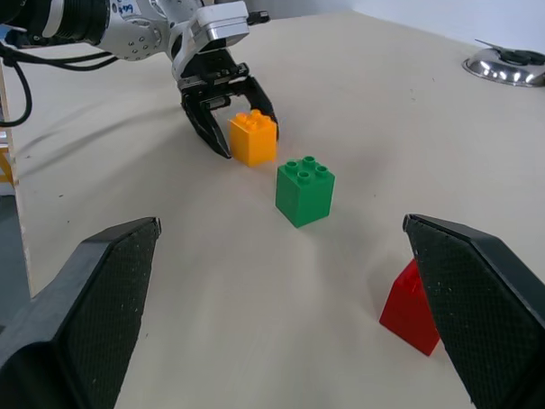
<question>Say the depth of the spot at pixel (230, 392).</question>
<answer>0.172 meters</answer>
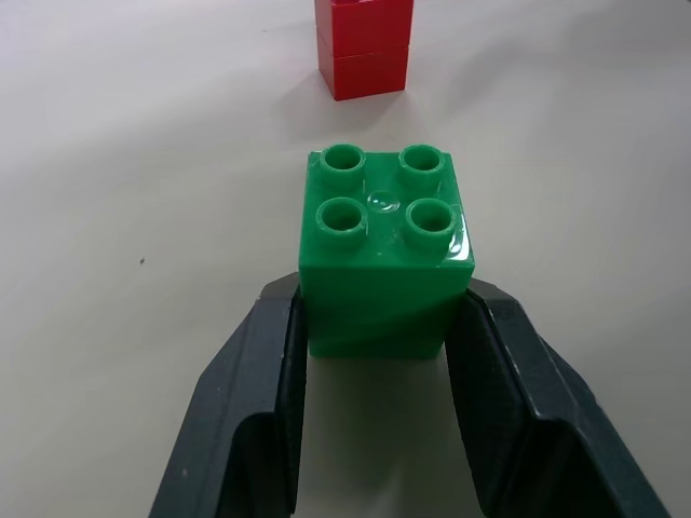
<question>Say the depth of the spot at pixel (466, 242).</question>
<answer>0.079 meters</answer>
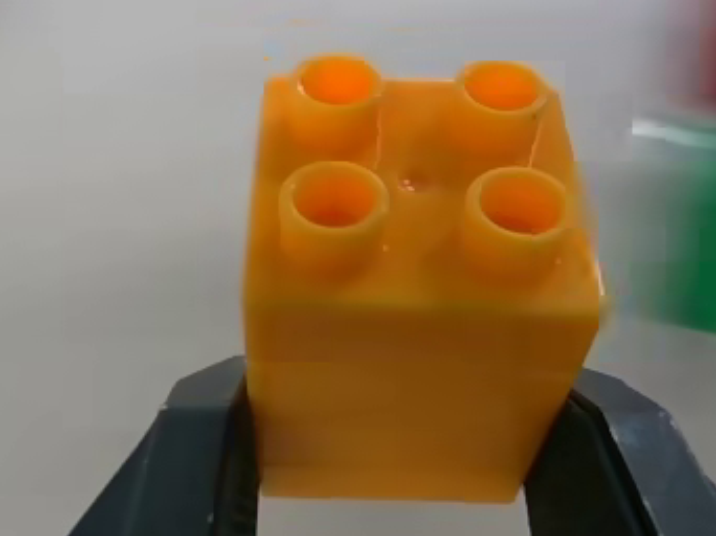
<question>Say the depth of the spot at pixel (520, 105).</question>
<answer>0.093 meters</answer>
